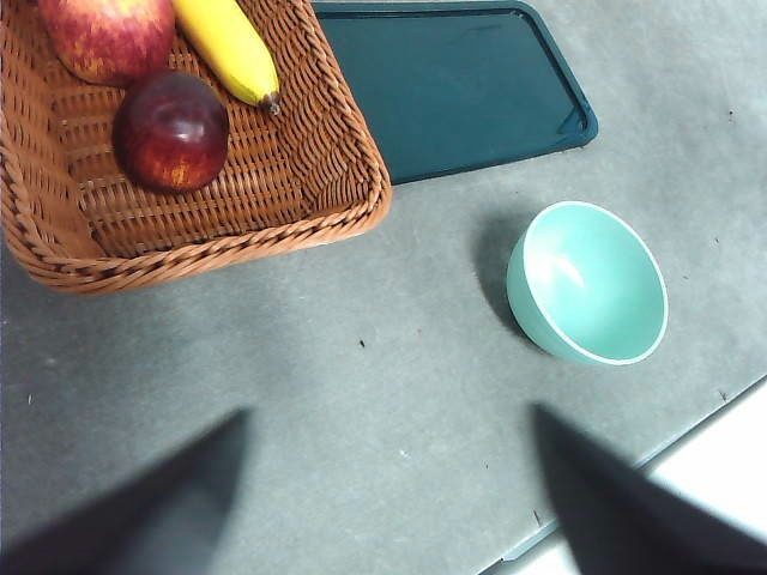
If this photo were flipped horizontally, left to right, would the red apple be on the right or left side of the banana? right
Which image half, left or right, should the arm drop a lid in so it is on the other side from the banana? right
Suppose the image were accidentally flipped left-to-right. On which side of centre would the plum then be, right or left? right
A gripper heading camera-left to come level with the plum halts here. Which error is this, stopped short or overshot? stopped short
